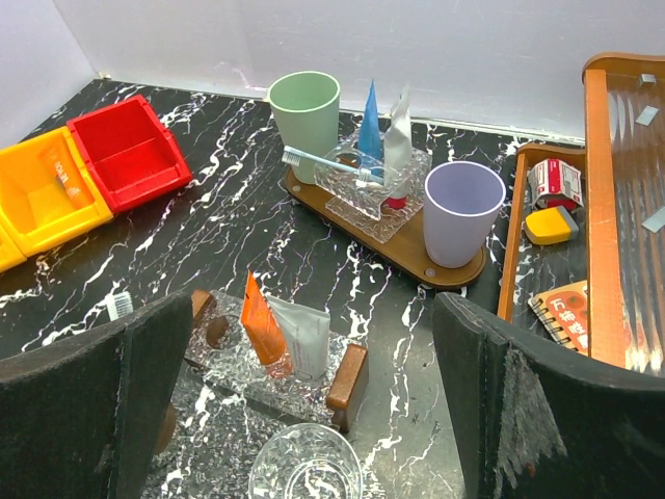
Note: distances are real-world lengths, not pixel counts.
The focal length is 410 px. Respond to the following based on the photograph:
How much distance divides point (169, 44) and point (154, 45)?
0.125 feet

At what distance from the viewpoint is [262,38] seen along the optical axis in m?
0.704

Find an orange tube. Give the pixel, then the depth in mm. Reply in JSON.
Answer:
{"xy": [260, 322], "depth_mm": 329}

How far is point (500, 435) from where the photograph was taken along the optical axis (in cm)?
9.2

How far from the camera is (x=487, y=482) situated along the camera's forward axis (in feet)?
0.327

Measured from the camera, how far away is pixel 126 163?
2.202ft

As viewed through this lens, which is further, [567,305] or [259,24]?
[259,24]

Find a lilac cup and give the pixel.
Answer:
[462, 211]

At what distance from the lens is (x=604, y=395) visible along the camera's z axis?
5.9cm

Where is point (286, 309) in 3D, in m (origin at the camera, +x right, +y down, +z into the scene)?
(-0.034, 0.041, 0.299)

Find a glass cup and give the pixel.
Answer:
(304,465)

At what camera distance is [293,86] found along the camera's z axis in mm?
516

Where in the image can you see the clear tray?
(241,366)

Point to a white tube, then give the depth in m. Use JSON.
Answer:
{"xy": [304, 335], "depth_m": 0.311}

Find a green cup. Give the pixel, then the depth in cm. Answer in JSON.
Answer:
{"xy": [306, 116], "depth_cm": 46.9}

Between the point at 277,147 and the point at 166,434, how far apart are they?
459mm

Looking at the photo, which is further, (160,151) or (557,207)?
(160,151)

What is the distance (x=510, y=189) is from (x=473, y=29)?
0.241 metres

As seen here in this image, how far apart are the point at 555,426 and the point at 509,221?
477 millimetres

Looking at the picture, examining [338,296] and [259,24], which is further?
[259,24]

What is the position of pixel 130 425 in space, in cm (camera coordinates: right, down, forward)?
(-5.0, 4.3, 10.0)

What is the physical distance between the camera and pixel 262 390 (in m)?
0.372

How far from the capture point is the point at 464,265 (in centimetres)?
47.1
